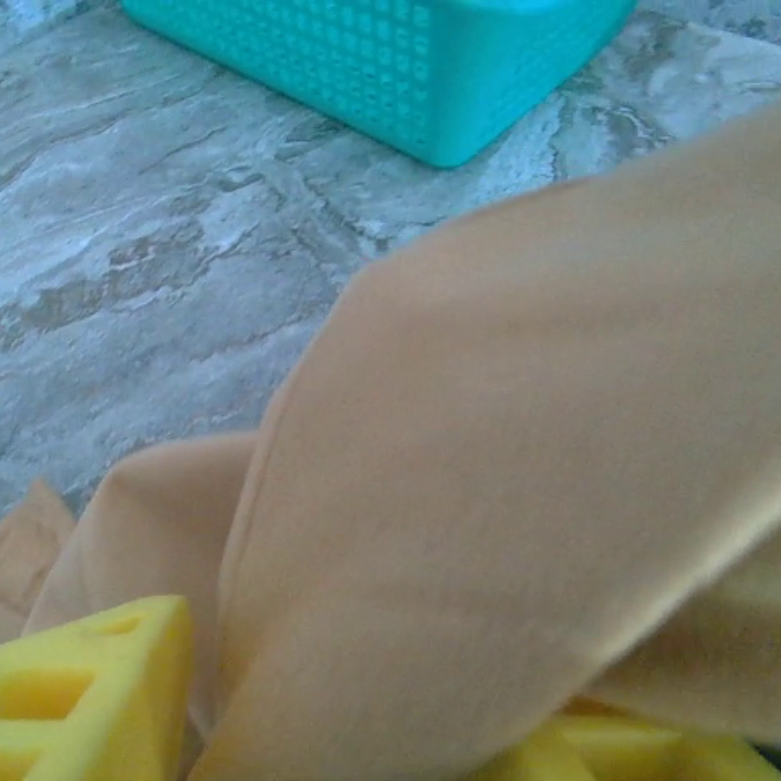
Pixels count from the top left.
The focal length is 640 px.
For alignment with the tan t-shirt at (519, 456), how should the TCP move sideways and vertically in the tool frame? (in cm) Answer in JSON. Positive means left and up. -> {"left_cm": -2.1, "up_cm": 3.8}
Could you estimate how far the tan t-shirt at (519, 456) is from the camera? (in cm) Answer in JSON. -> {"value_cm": 6.4}
